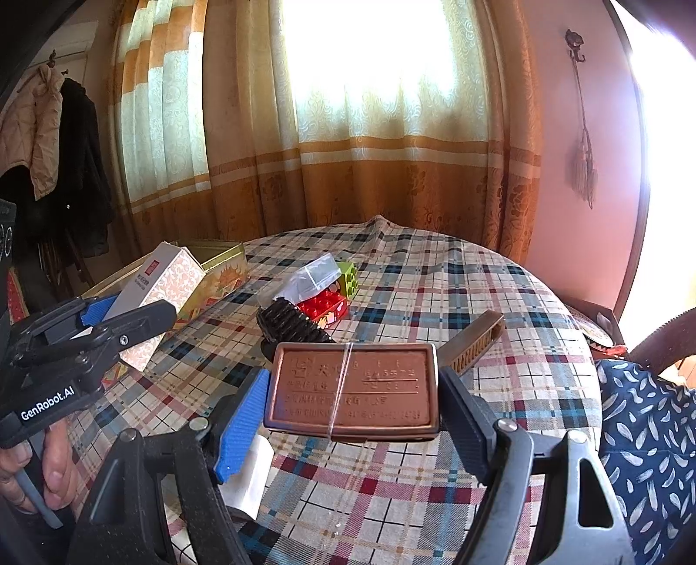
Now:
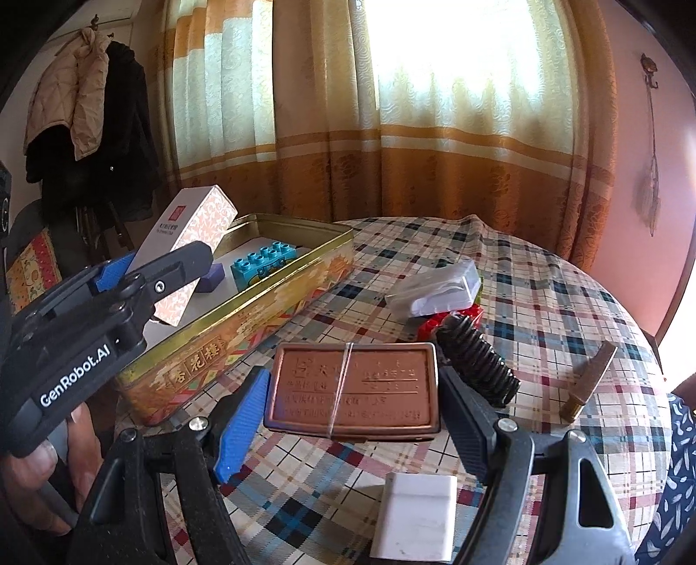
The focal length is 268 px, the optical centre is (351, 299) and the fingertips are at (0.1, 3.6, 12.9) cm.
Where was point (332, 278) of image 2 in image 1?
[225, 288]
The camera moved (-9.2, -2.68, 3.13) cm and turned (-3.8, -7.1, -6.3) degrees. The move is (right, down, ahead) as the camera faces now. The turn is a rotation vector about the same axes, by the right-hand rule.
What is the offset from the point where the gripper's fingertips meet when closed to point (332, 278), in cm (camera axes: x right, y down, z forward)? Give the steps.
In image 1: (225, 288)
Lens distortion: too large to triangulate
Estimated depth ≈ 28.6 cm
Right of the camera = (x - centre x) * depth / focal length = (332 - 351) * 28.6 / 268 = -2.0 cm
Down from the camera = (y - centre y) * depth / focal length = (278 - 299) * 28.6 / 268 = -2.2 cm
Offset = (right, down, depth) - fingertips = (-2.0, -2.2, 28.6) - (0.1, 3.6, 12.9) = (-2.1, -5.8, 15.7) cm
Would closing now pinch that exact spot? no
